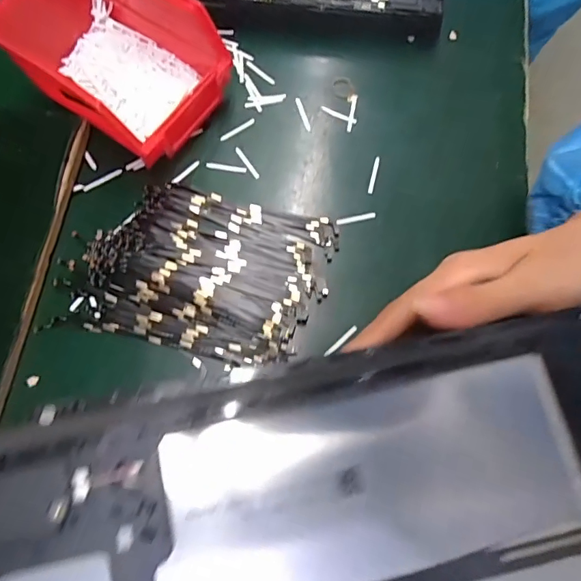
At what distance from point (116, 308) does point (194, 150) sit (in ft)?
0.455

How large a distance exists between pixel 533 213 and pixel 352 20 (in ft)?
0.734

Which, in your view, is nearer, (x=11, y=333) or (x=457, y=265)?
(x=457, y=265)

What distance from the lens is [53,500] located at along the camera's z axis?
0.133 metres

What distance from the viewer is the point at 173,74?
1.185 ft

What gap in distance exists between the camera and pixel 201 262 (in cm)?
32.5

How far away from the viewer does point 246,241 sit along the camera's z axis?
336 mm

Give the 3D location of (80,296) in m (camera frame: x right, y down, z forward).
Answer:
(-0.151, 0.004, 0.324)

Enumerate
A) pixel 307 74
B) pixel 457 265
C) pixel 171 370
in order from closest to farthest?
1. pixel 457 265
2. pixel 171 370
3. pixel 307 74

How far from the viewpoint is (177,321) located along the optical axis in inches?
12.54

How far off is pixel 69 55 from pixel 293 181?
8.34 inches

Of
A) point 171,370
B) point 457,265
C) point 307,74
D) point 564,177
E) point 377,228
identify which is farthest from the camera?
point 307,74

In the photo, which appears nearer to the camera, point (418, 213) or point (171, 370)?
point (171, 370)

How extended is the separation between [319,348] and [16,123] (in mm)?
296

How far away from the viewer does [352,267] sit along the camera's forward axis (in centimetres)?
33.2

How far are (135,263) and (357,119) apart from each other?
0.210 metres

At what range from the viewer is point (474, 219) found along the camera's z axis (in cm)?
34.6

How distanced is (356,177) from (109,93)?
20.7 cm

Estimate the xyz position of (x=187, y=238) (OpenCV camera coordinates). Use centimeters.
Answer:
(-7.6, -3.9, 33.2)

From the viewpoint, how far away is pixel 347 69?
14.95 inches

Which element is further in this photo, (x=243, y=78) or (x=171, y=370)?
(x=243, y=78)

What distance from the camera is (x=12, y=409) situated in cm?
29.9

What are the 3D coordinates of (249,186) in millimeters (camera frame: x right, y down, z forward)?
(-32, -83, 350)
